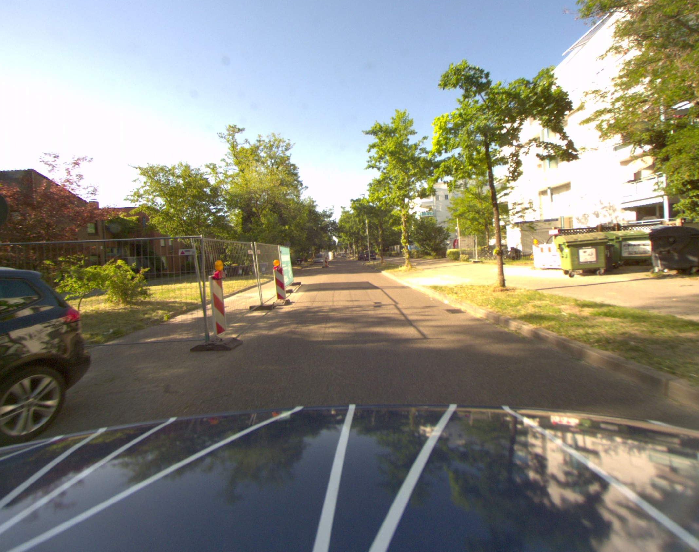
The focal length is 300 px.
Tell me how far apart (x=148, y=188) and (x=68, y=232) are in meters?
16.4

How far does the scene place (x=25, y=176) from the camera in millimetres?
20651

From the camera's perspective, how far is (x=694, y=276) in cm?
827

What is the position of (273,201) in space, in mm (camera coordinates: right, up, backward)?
(-7537, 7365, -28925)

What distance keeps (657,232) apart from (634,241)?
2.90 metres

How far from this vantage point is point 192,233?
23126mm

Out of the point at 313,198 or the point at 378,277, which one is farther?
the point at 313,198

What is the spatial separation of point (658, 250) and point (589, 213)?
59.7 ft

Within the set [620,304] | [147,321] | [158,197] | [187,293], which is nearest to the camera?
[620,304]

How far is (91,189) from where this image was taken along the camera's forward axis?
320 inches

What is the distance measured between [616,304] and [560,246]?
177 inches

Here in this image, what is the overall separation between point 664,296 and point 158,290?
21.2 m

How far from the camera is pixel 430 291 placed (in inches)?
423

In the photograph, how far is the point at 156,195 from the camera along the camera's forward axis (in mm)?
22232

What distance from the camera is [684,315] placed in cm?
545

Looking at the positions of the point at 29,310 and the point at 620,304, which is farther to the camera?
the point at 620,304

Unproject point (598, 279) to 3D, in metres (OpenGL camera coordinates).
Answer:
(8.23, -0.10, -9.82)

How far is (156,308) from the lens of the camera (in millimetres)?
10597

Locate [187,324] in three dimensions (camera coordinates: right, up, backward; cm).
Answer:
(-446, -132, -837)

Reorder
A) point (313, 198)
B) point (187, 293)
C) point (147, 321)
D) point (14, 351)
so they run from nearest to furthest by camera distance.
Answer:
1. point (14, 351)
2. point (147, 321)
3. point (187, 293)
4. point (313, 198)

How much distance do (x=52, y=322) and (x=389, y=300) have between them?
8.11 metres

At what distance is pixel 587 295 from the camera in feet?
25.6

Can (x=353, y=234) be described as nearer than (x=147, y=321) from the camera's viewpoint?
No
